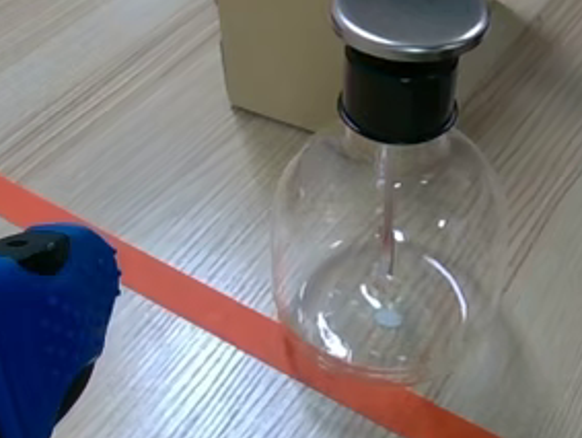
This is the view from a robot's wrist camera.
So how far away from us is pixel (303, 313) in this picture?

roughly 33.9 cm

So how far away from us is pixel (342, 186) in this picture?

roughly 28.9 cm

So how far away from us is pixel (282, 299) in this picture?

roughly 33.6 cm

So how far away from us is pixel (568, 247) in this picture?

roughly 37.3 cm

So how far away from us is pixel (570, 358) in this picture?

roughly 33.1 cm

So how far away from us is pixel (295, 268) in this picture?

roughly 31.6 cm

